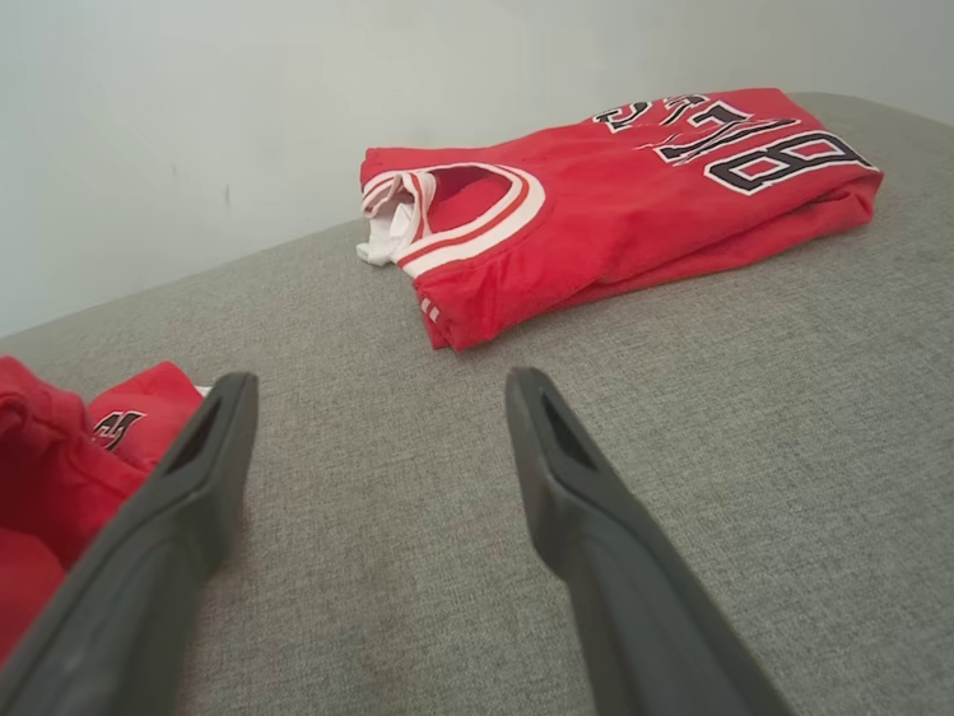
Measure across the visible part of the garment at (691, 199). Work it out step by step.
Actual size ≈ 22.3 cm
Endpoints: (363, 258), (874, 167)
Size in pixels = √((874 − 363)² + (258 − 167)²) = 519 px
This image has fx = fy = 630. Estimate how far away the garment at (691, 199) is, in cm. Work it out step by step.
Depth = focal length × actual size / size in pixels = 630 × 22.3 / 519 = 27.1 cm
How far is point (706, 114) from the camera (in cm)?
31.2
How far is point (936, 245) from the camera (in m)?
0.231
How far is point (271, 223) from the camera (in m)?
0.550
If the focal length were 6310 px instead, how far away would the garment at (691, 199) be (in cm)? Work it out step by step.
Depth = focal length × actual size / size in pixels = 6310 × 22.3 / 519 = 271.1 cm
